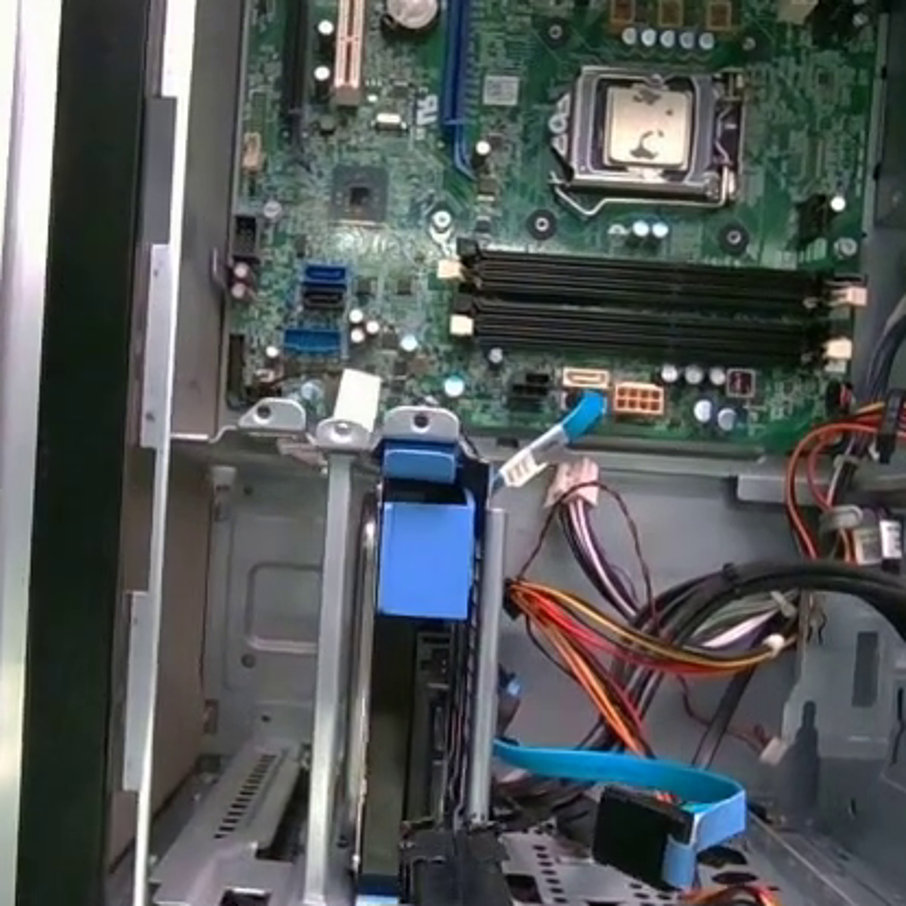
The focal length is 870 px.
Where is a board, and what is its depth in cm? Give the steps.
Position in the image: (361, 191)
Opposite edges: (237, 194), (862, 230)
Apparent size = sqrt((862 - 237)**2 + (230 - 194)**2) = 626 px
True size ~ 24.5 cm
Depth = focal length * true size / apparent size = 870 * 24.5 / 626 = 34.0 cm
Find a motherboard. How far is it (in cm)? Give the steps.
Position in the image: (516, 206)
Opposite edges: (236, 195), (862, 229)
Apparent size = sqrt((862 - 236)**2 + (229 - 195)**2) = 627 px
True size ~ 24.5 cm
Depth = focal length * true size / apparent size = 870 * 24.5 / 627 = 34.0 cm
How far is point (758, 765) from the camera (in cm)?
35.5
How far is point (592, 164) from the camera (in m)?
0.331
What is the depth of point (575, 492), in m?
0.332
